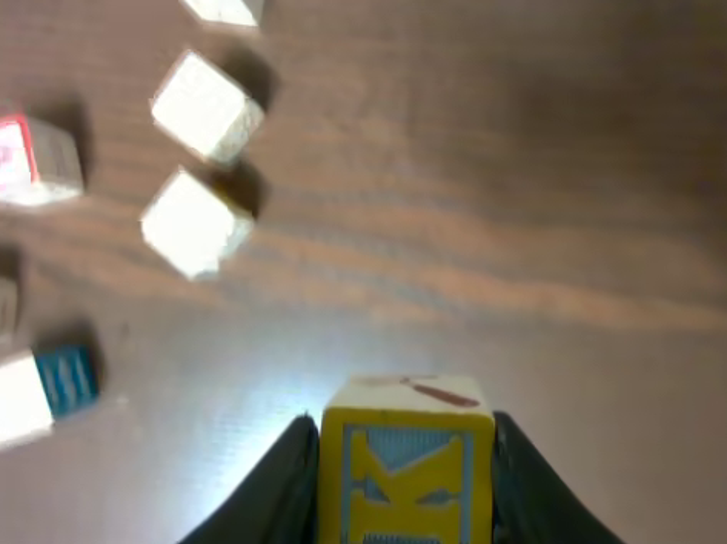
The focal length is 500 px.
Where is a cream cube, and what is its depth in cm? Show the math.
Position in the image: (206, 112)
Opposite edges: (183, 145), (230, 76)
Span in the image = √((230 - 183)² + (145 - 76)²) = 83 px
Actual span ≈ 3.4 cm
Depth = focal length × actual span / span in the image = 500 × 3.4 / 83 = 20.5 cm
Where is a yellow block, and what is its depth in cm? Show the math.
Position in the image: (408, 427)
Opposite edges: (320, 464), (489, 464)
Span in the image = 489 - 320 = 169 px
Actual span ≈ 2.7 cm
Depth = focal length × actual span / span in the image = 500 × 2.7 / 169 = 8.0 cm
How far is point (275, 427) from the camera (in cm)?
23.7
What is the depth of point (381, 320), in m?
0.232
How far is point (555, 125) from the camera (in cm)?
22.6
